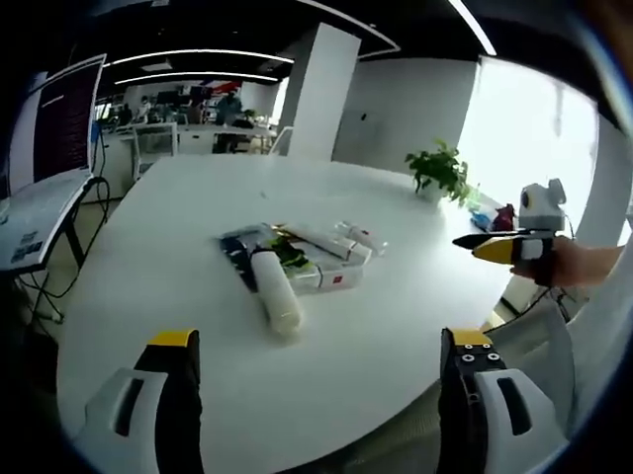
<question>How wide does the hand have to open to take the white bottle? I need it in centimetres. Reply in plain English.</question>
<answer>roughly 4.4 cm</answer>
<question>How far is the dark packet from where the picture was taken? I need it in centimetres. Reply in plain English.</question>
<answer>It's 35.1 cm away.</answer>
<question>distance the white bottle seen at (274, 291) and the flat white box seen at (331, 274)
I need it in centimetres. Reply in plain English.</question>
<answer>approx 10.3 cm</answer>
